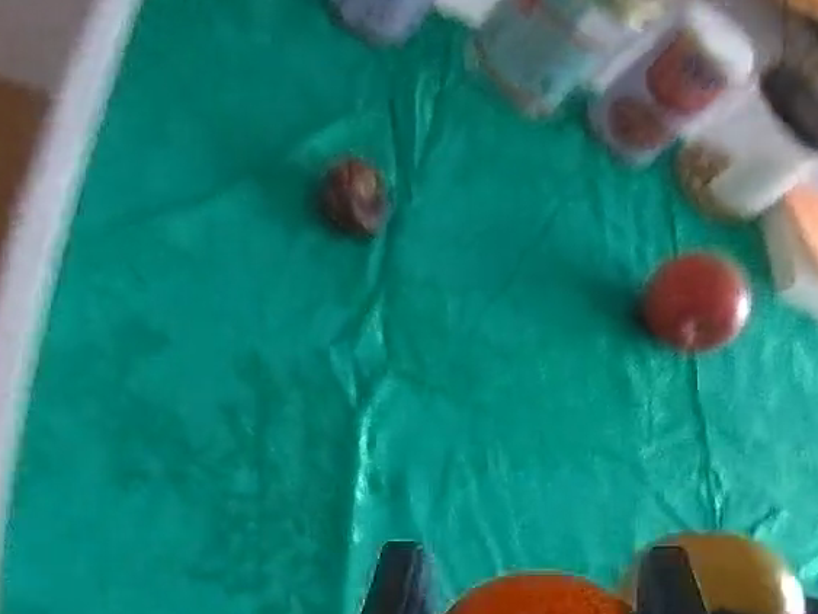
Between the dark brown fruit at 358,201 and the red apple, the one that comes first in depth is the dark brown fruit.
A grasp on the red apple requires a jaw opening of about 71 mm.
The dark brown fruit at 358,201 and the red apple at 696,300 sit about 226 mm from each other.
